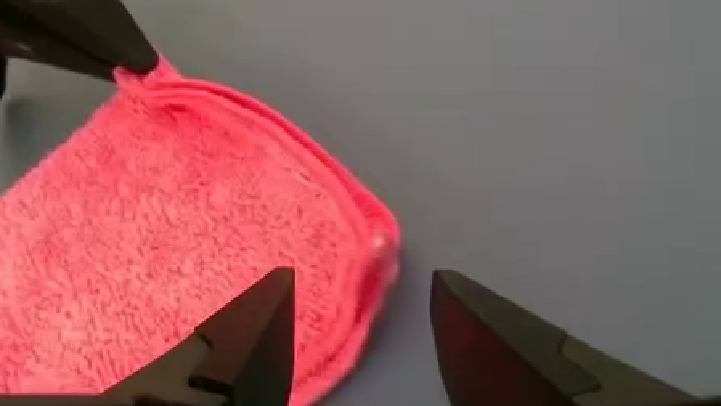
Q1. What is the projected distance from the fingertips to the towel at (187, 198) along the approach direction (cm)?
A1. Around 7.3 centimeters

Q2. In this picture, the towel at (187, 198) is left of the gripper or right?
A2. Left

